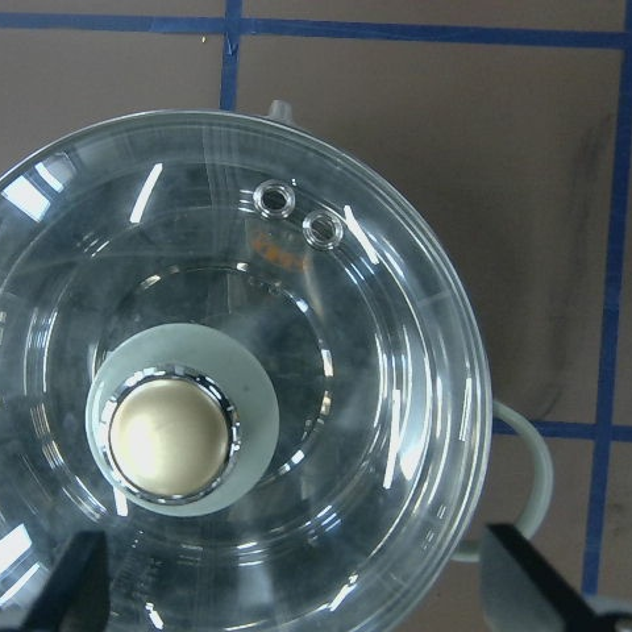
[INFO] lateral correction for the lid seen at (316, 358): right
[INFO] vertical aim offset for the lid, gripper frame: up 19 millimetres
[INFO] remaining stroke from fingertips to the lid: 178 millimetres
